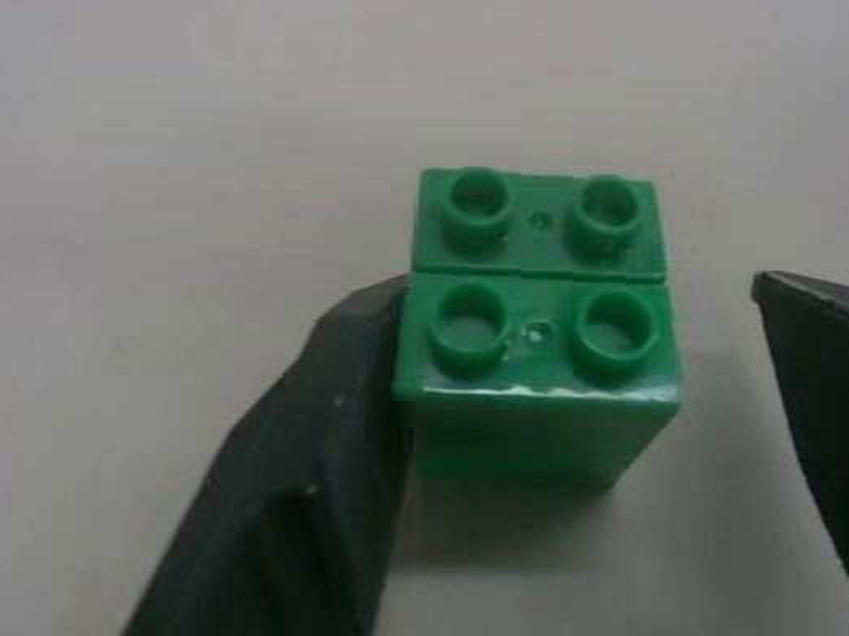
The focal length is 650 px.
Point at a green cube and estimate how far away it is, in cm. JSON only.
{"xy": [541, 367], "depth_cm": 7.5}
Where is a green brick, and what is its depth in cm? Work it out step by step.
Location: (485, 220)
Opposite edges: (416, 218), (659, 230)
Size in pixels = sqrt((659 - 416)^2 + (230 - 218)^2) = 243 px
Real size: about 3.3 cm
Depth = focal length * real size / size in pixels = 650 * 3.3 / 243 = 8.8 cm
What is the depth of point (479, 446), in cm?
8.7
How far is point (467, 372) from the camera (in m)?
0.073
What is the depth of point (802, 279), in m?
0.095
